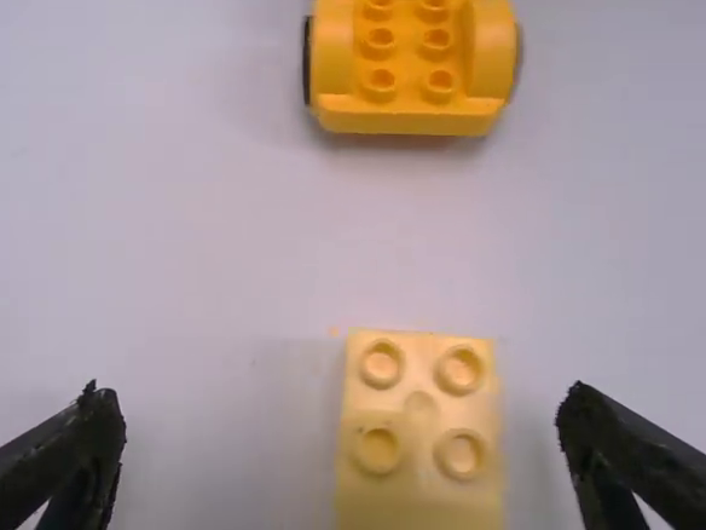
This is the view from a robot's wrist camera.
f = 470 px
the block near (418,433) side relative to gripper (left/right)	Right
